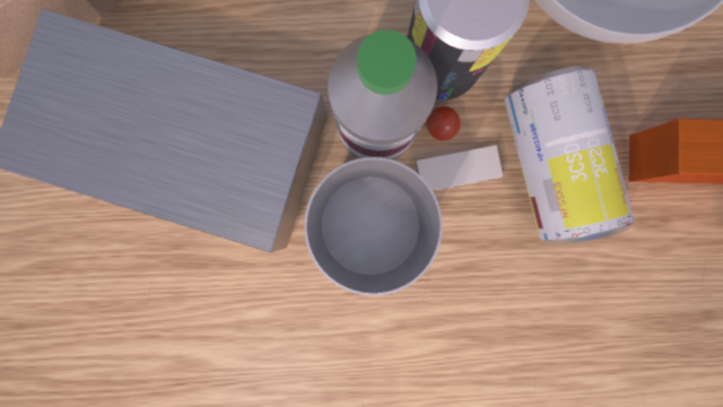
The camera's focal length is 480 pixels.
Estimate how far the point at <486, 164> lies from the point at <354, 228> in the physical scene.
~0.120 m
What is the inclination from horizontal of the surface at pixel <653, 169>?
~90 degrees
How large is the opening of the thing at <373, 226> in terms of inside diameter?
~0.082 m
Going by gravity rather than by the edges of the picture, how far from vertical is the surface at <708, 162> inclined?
~90 degrees
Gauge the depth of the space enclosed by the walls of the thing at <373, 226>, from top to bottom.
~0.099 m
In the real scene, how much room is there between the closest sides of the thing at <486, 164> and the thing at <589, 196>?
~0.015 m
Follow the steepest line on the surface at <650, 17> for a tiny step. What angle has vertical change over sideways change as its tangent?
~37 degrees
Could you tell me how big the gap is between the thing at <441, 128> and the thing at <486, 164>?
~0.011 m
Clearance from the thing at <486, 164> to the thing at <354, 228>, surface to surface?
~0.009 m
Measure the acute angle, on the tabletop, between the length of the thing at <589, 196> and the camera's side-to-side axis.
~76 degrees
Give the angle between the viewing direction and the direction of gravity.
~3 degrees
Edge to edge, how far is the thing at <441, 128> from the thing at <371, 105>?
~0.007 m
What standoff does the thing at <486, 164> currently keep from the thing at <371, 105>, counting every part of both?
~0.012 m
